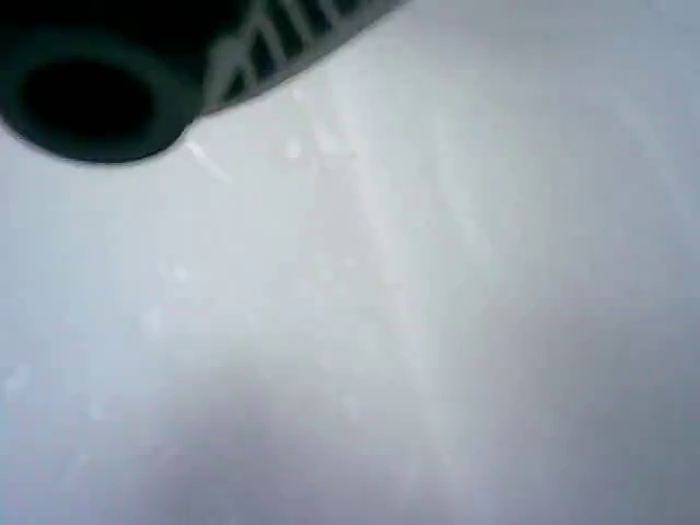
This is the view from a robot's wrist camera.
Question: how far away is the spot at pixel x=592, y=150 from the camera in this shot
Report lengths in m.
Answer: About 0.176 meters.

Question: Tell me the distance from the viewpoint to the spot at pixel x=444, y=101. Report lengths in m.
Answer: About 0.171 meters.

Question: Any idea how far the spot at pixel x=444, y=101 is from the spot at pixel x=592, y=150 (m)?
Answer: About 0.056 meters.

